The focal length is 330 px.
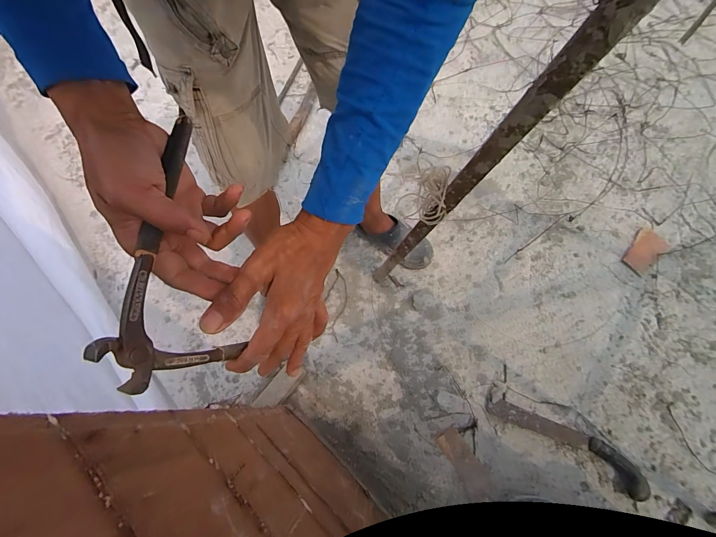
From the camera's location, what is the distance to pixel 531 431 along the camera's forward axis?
0.793m

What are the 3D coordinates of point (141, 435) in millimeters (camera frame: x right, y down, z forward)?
(-180, 139, 271)

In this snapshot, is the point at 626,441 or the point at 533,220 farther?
the point at 533,220

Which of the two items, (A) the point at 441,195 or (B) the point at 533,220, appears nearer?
(A) the point at 441,195

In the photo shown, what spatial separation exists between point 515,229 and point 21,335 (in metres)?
1.350

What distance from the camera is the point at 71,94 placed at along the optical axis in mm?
233

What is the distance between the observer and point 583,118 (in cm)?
111.6

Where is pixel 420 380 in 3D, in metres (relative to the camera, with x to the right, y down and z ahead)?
(0.164, 0.291, 0.849)

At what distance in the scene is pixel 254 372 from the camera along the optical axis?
87.4cm

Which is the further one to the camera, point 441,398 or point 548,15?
point 548,15

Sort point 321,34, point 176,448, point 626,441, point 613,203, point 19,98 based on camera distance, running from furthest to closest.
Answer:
point 19,98 → point 613,203 → point 626,441 → point 321,34 → point 176,448

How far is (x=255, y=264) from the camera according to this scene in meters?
0.267

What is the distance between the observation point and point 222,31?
40.0cm

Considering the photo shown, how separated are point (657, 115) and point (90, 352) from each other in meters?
1.572

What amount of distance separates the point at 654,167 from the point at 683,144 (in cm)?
17.5

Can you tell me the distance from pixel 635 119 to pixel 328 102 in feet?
3.709

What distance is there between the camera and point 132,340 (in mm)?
235

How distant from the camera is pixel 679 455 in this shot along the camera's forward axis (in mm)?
766

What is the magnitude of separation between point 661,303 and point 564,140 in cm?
57.3

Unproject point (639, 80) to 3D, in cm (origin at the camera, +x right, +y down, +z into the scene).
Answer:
(100.7, -67.2, 116.5)

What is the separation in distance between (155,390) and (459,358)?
2.679 feet

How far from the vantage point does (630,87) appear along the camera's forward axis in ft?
3.792

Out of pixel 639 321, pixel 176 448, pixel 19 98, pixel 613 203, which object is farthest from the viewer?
pixel 19 98
